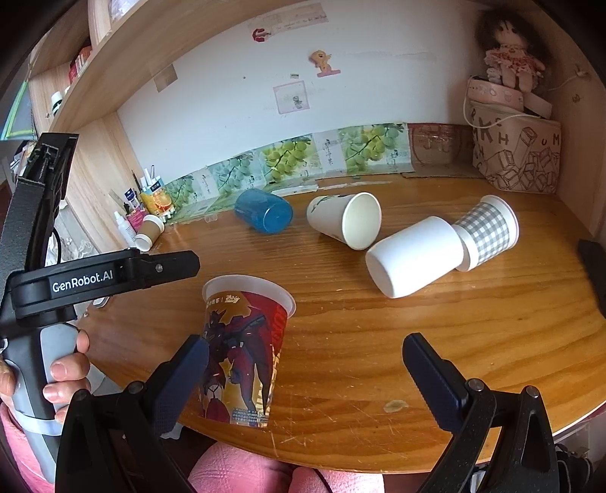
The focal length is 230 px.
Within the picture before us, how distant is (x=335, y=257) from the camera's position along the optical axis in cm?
30.1

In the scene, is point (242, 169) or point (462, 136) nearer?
point (462, 136)

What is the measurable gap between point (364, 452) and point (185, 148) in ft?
2.41

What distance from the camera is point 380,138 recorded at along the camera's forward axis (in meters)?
0.44

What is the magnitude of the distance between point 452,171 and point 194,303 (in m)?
0.55

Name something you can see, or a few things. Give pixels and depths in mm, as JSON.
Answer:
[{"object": "checked cup", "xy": [485, 231], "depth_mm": 189}]

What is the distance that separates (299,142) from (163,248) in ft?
1.35

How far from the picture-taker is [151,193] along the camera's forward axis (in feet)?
1.82

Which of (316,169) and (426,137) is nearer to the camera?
(426,137)

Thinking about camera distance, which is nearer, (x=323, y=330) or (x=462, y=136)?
(x=323, y=330)

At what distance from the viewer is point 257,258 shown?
347mm

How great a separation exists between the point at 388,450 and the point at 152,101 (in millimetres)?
844

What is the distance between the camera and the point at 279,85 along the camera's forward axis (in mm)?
397

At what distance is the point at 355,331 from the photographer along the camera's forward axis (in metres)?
0.22

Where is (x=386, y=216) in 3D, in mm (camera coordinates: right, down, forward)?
(123, -78, 340)

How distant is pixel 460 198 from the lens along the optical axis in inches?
13.00

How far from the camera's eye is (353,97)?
0.39 meters

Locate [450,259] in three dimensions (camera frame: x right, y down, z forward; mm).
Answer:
(141, -8, 200)
